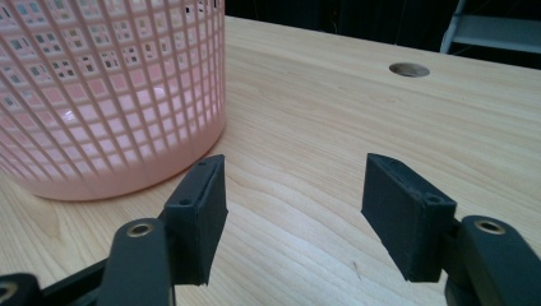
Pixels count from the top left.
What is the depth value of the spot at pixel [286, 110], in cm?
29.4 cm.
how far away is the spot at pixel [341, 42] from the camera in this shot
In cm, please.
46.5 cm.
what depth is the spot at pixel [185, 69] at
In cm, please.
17.7 cm.
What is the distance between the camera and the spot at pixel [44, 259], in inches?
6.5 in.
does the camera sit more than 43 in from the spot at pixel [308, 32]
No.
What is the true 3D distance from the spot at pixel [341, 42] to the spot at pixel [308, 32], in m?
0.083 m.
